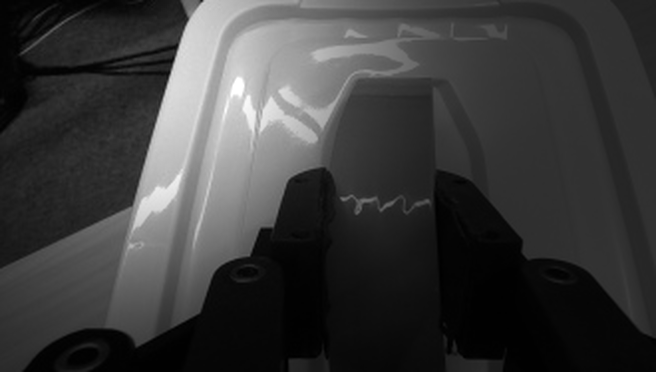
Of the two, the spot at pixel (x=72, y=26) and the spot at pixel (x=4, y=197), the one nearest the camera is the spot at pixel (x=4, y=197).
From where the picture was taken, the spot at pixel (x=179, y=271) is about 11cm away.
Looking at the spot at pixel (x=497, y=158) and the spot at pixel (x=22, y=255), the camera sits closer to the spot at pixel (x=497, y=158).
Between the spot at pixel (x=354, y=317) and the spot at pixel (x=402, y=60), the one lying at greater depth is the spot at pixel (x=402, y=60).
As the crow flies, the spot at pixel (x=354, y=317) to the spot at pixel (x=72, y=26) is 196cm.
